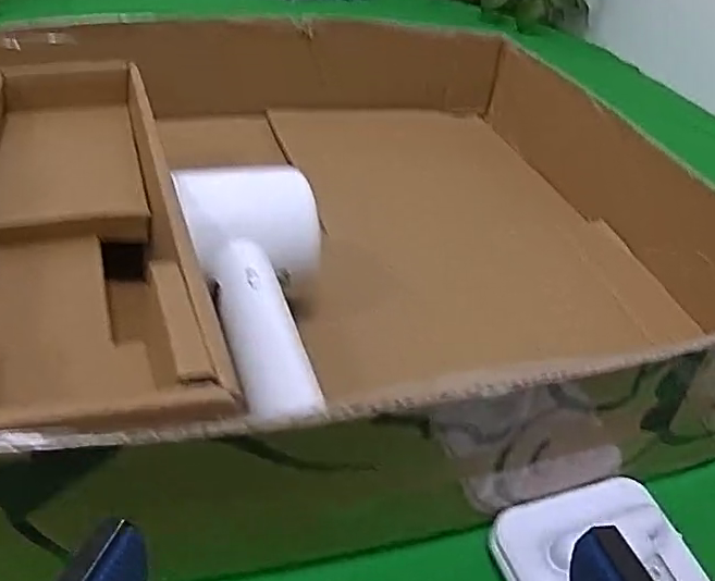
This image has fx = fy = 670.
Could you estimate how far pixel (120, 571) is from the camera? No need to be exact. 9 cm
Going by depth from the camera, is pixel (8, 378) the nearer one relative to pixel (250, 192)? yep
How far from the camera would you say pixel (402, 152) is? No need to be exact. 43 cm
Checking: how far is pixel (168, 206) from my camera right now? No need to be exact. 22 cm
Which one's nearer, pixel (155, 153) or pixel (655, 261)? pixel (155, 153)
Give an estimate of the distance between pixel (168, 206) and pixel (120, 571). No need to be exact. 15 cm
